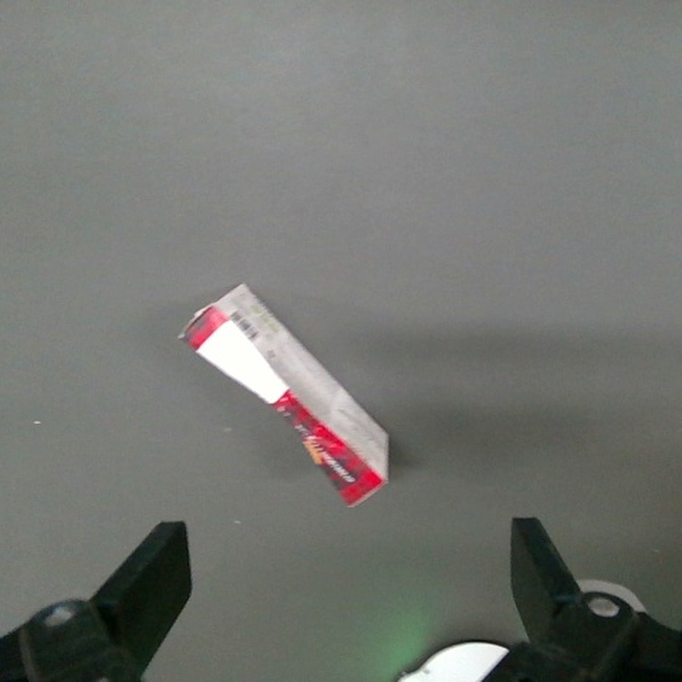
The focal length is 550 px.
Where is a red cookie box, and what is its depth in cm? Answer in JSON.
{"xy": [290, 398], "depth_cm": 45.6}
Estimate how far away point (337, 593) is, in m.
0.643
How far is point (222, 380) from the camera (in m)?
0.565
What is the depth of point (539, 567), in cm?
12.0
